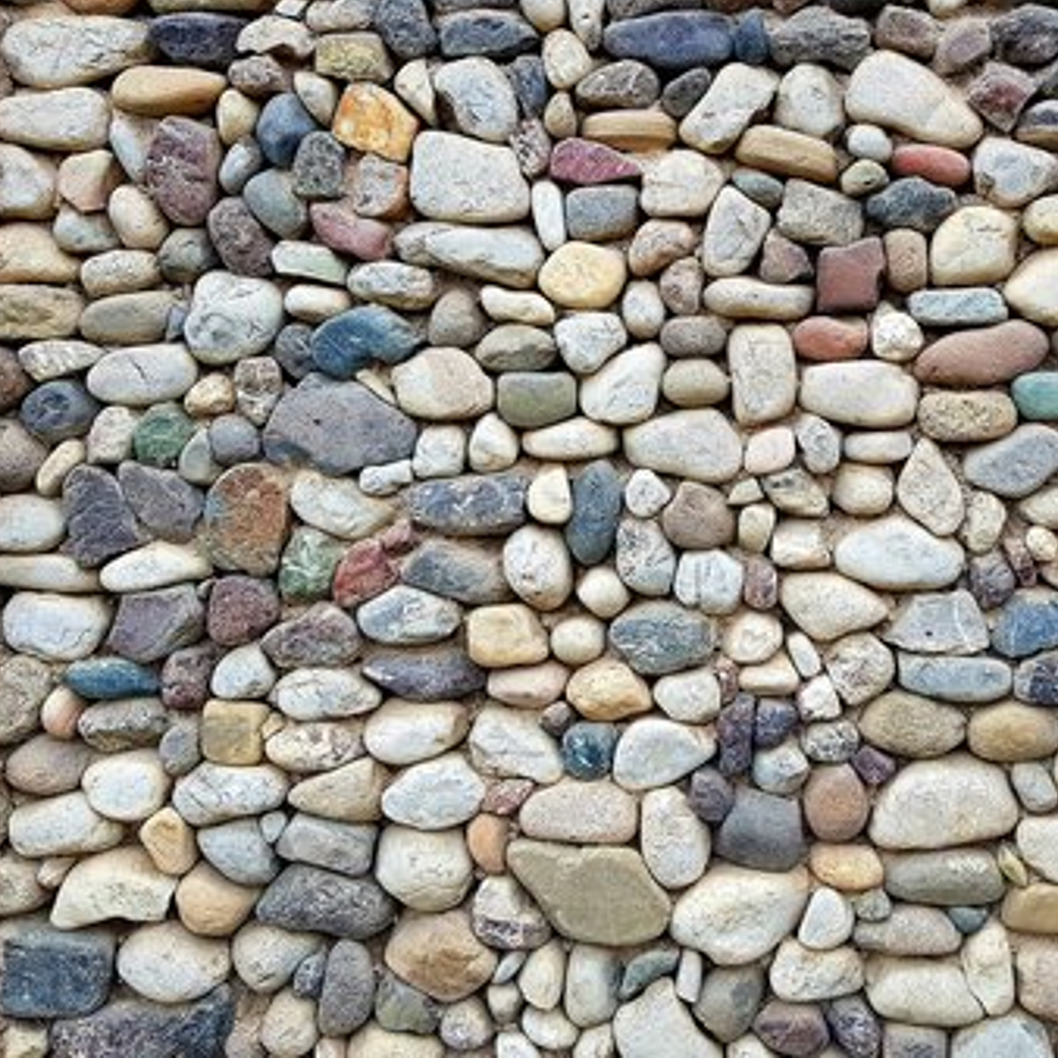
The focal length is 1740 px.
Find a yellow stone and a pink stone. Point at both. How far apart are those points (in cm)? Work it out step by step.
Yellow stone: at (167, 92), depth ≈ 134.1 cm
Pink stone: at (590, 164), depth ≈ 133.2 cm
Difference across the image ≈ 33.2 cm
Depth difference = 134.1 − 133.2 = 0.9 cm
Distance = √(difference across the image² + depth difference²) = √(33.2² + 0.9²) = 33.2 cm
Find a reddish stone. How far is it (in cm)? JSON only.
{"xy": [984, 355], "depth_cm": 132.2}
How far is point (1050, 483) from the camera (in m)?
1.341
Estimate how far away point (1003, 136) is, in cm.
133.6
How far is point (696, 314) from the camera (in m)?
1.339
